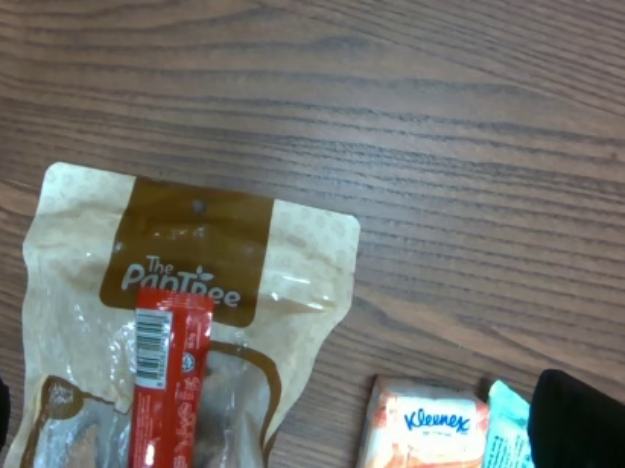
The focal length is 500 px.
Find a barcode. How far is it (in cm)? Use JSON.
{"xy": [151, 319], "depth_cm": 21.2}
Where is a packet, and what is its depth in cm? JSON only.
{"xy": [421, 450], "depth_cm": 22.3}
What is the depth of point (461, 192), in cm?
24.8
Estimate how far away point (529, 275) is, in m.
0.250
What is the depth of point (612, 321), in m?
0.251
